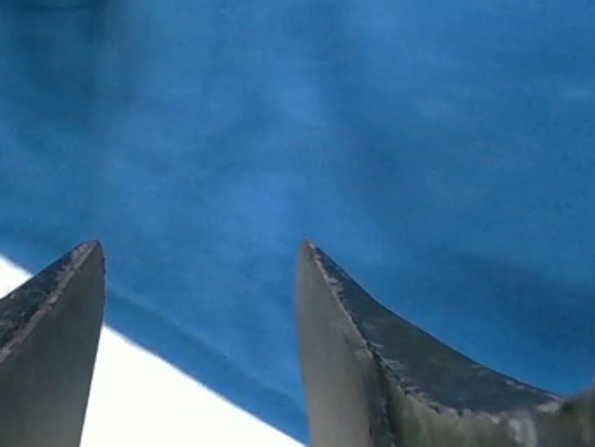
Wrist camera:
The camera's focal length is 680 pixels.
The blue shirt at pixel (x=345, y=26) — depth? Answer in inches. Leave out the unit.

8.0

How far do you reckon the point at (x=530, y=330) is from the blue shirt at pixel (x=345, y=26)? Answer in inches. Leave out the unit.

4.1

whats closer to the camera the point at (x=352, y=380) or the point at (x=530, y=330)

point at (x=352, y=380)

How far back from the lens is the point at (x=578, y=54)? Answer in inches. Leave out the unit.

7.5

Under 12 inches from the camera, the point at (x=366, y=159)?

yes

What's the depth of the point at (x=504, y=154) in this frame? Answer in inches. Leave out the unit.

7.9

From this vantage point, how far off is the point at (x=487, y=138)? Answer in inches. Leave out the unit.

7.9

